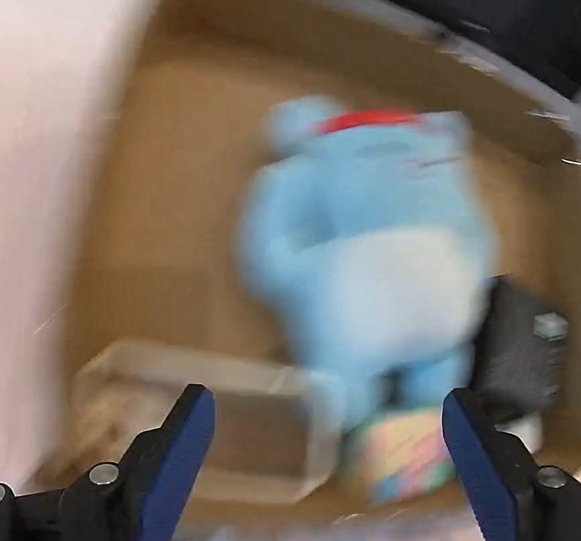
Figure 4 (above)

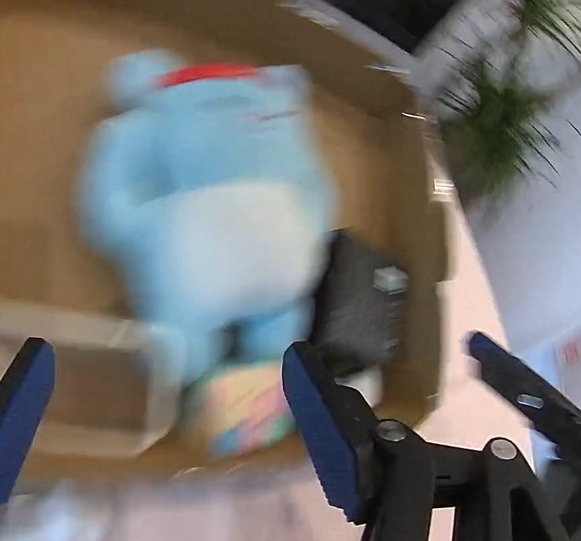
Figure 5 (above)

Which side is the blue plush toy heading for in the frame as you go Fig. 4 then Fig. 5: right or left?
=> Left.
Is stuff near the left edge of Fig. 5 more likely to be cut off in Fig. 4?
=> No.
